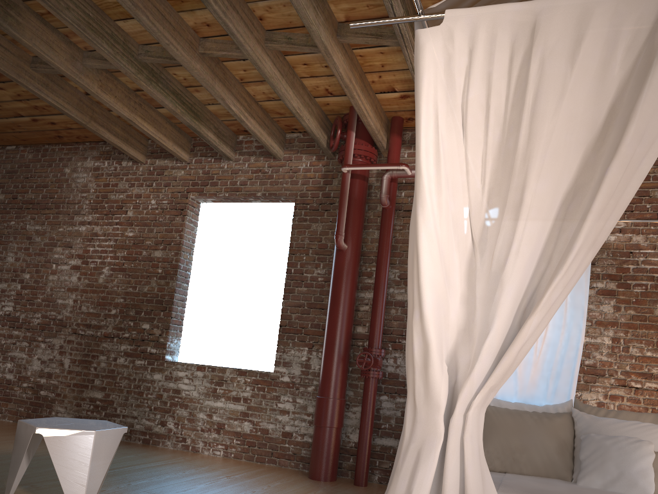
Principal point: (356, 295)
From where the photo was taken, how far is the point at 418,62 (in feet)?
5.62

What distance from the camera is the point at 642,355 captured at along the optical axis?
459 cm

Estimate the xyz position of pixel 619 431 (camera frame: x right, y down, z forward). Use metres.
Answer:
(1.47, 0.76, 3.18)

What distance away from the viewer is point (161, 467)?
4823 millimetres

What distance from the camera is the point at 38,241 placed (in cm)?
685

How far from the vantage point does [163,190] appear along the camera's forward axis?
6383 millimetres

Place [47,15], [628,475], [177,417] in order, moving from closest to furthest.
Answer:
[628,475] < [47,15] < [177,417]

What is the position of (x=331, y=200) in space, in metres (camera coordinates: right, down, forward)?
(-0.26, -0.96, 5.69)

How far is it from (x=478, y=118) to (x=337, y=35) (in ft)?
9.25

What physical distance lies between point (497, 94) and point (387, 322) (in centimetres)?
373

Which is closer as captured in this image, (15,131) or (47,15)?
(47,15)

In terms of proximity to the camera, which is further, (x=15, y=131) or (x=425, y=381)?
(x=15, y=131)

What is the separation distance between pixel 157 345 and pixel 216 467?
166 centimetres

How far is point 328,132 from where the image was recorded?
18.2ft

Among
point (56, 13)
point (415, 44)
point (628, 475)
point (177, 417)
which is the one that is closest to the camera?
point (415, 44)

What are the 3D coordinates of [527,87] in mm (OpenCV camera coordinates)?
(481, -591, 1604)

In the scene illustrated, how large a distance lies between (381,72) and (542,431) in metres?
3.09

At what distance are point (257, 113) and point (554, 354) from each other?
140 inches

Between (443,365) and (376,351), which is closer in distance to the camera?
(443,365)

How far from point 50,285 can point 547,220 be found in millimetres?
6579

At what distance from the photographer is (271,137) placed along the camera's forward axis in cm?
568

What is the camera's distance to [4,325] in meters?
6.81

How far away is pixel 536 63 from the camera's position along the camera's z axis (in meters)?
1.61
